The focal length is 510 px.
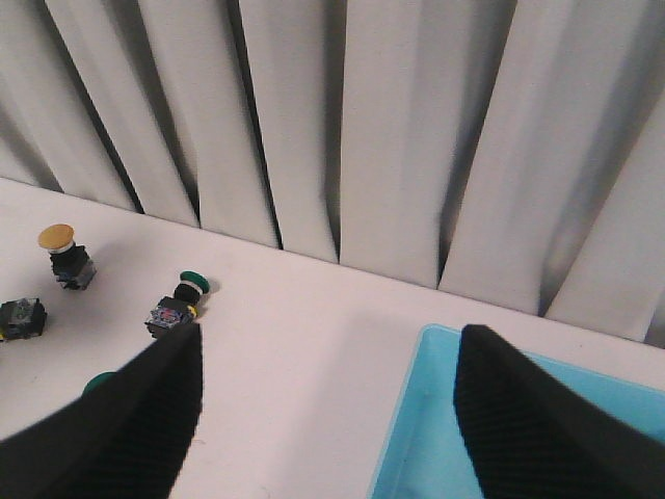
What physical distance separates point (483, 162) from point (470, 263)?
5.61 inches

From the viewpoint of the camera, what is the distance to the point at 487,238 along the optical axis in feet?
1.659

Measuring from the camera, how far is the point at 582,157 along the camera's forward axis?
433mm

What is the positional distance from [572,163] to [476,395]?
38.8 cm

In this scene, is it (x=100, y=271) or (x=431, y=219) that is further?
(x=100, y=271)

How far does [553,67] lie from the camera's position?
1.183 ft

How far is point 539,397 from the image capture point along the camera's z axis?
0.082m

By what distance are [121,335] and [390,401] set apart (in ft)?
1.009

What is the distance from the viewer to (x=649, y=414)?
0.411 metres

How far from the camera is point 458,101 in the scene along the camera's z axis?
0.429m

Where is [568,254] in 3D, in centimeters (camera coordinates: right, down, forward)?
(24.4, 1.7, 52.5)

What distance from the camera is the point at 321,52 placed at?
0.442 meters

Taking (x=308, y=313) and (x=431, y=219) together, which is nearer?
(x=431, y=219)

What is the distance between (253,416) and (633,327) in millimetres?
398

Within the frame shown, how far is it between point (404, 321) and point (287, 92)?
284 mm

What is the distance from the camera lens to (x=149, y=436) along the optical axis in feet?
0.277

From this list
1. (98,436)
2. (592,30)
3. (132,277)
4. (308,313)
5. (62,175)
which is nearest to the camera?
(98,436)

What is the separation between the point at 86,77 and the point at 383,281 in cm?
40.0

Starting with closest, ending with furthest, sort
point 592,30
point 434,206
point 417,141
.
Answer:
1. point 592,30
2. point 417,141
3. point 434,206

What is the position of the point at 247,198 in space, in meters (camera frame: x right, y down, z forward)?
(-0.097, -0.047, 0.609)

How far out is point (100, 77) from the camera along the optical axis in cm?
54.1

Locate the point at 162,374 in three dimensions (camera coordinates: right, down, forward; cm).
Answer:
(-2.9, 2.4, 8.9)

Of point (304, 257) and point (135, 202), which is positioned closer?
point (304, 257)
